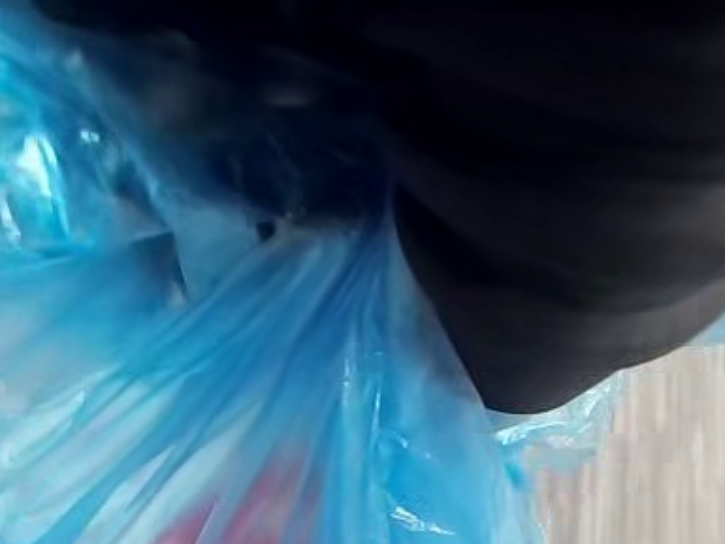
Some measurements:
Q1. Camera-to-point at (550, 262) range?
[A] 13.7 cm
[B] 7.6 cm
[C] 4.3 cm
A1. B

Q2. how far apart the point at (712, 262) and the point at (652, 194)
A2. 1.6 cm.

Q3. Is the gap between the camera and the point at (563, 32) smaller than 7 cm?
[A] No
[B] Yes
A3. B

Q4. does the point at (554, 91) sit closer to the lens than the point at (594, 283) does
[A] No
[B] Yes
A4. B

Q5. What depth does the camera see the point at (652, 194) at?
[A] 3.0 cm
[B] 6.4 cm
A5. B

